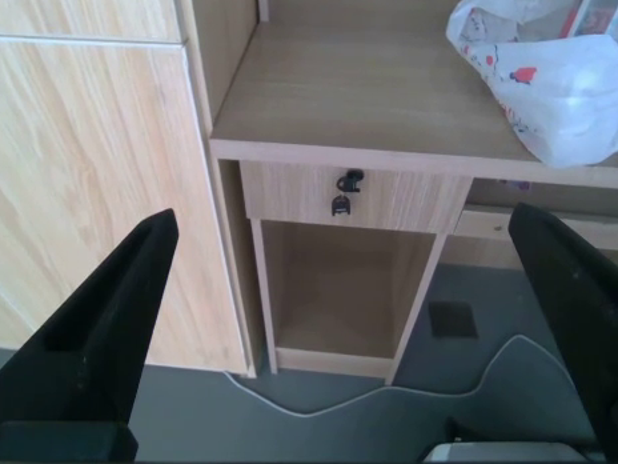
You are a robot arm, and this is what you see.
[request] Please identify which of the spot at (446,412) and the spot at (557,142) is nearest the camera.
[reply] the spot at (557,142)
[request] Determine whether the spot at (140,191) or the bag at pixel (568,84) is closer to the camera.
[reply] the bag at pixel (568,84)
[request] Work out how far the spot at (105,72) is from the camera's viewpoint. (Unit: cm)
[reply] 45.9 cm
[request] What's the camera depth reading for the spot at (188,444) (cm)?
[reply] 93.8 cm
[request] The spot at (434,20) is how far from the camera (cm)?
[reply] 72.6 cm
